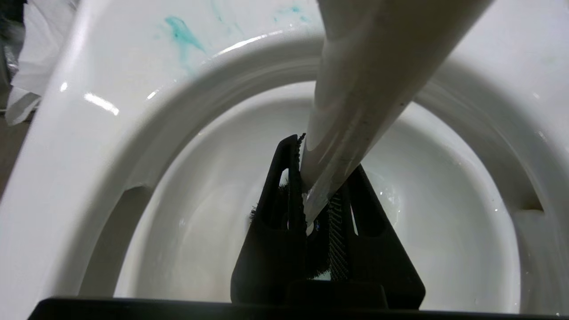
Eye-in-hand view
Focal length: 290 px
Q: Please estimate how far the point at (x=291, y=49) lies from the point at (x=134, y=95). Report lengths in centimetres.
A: Estimated: 9.4 cm.
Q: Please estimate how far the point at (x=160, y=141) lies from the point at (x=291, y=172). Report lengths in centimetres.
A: Estimated: 11.6 cm.
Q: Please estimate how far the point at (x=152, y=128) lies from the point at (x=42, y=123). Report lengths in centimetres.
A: Estimated: 6.2 cm.
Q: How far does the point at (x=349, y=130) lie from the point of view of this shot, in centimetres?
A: About 6.3 cm from the camera.
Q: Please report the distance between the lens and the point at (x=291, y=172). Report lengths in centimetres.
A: The camera is 10.3 cm from the point at (x=291, y=172).
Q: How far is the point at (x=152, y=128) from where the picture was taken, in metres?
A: 0.167 m, roughly.
